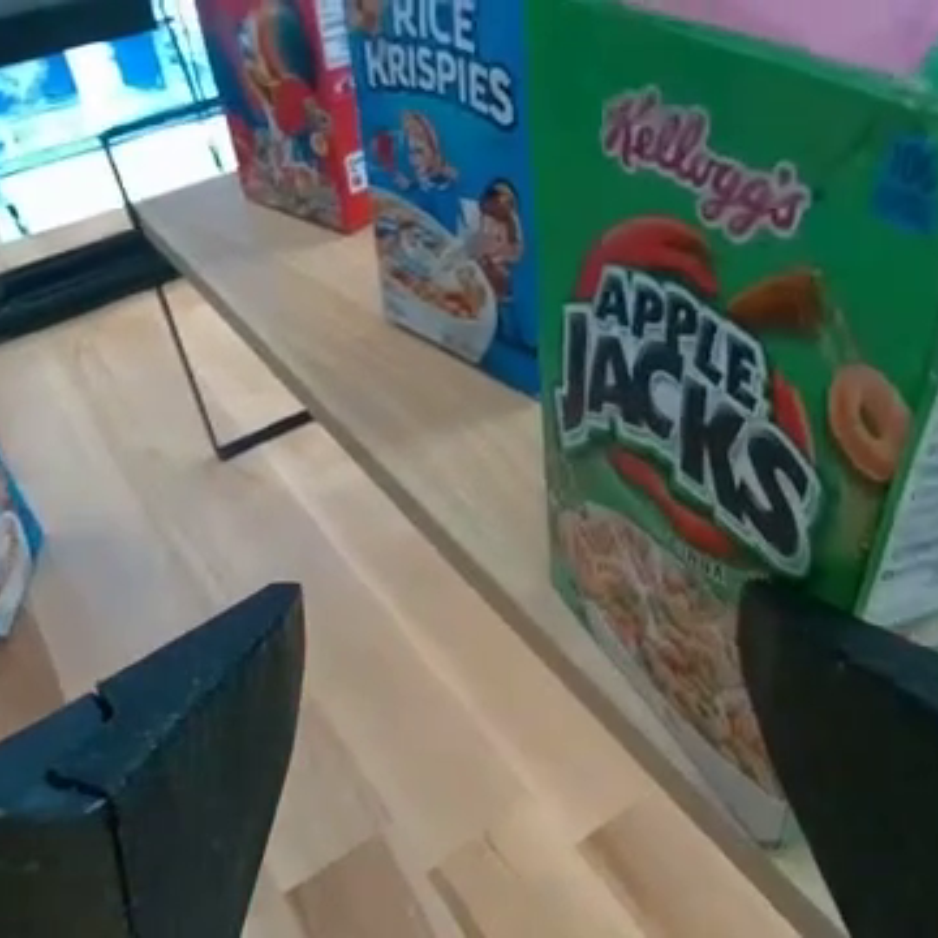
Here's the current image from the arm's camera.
- Taking the green cereal box at (908, 285) as the fixed target, in which direction, right or left, must the red box at (274, 40) travel within the frame?
- right
- To put the green cereal box at (908, 285) at the red box at (274, 40), which way in the frame must it move? Answer with up or down.
- up
- does moving the green cereal box at (908, 285) to the red box at (274, 40) mean bringing it closer to the camera or farther from the camera?
- farther
